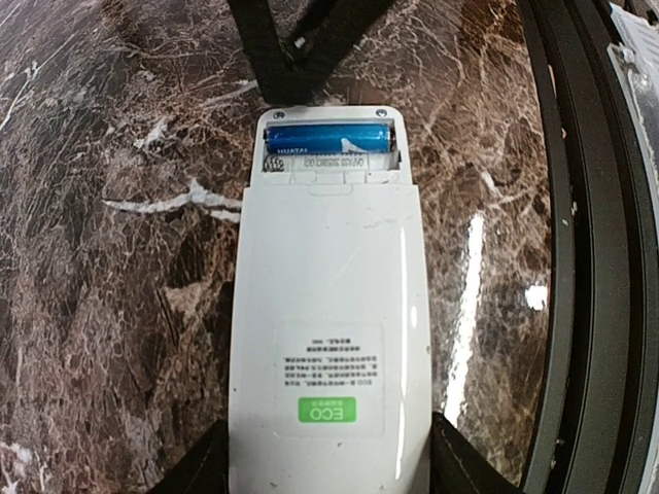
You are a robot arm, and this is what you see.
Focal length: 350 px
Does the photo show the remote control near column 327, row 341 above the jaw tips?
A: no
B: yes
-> B
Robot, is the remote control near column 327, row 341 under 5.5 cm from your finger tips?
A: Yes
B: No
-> A
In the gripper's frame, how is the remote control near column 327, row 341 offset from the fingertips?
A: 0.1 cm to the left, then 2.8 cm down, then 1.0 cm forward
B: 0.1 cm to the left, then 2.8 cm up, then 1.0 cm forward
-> B
